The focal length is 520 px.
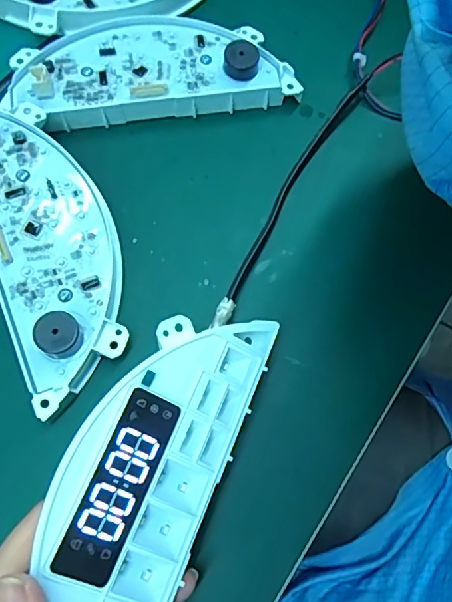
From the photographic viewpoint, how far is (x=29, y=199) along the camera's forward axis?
0.282 m

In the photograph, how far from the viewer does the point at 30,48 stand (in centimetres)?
32.4

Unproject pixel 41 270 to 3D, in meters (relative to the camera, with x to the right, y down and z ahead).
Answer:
(-0.094, -0.016, 0.271)

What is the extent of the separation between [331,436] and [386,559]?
0.493ft

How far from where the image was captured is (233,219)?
11.98 inches

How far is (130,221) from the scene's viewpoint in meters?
0.291

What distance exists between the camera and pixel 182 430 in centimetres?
22.4

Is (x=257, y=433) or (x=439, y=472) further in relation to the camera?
(x=439, y=472)

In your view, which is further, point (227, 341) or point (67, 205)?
point (67, 205)

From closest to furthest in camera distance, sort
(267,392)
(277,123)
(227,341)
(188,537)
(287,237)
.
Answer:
(188,537), (227,341), (267,392), (287,237), (277,123)

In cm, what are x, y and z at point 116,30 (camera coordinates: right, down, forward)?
(-6.8, -16.8, 32.8)

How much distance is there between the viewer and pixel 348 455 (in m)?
0.261

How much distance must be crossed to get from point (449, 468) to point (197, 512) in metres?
0.233

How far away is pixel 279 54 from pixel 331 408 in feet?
0.766

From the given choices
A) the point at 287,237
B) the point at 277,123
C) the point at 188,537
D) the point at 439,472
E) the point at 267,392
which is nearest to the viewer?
the point at 188,537

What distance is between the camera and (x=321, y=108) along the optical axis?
1.075ft

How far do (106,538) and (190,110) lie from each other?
24.2 centimetres

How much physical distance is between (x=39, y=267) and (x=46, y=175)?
5.3cm

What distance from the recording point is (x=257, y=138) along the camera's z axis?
0.326m

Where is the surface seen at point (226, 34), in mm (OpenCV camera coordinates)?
(0, -166, 327)

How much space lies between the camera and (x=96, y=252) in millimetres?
276

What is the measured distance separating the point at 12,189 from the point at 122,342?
0.102 metres

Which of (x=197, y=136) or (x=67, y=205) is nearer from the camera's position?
(x=67, y=205)
